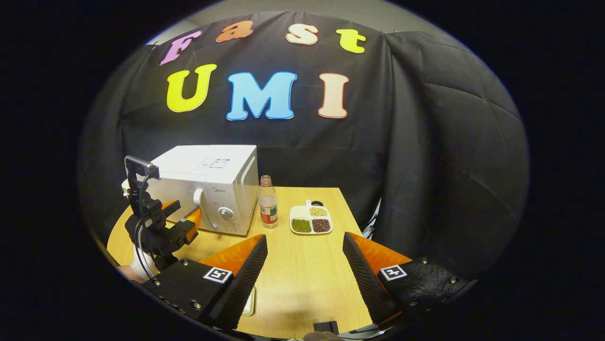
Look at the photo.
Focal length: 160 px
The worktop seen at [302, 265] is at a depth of 37 centimeters.
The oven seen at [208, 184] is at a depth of 33 centimeters.
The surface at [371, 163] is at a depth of 89 centimeters.
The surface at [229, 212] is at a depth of 37 centimeters.
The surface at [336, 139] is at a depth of 81 centimeters.
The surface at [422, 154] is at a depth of 53 centimeters.
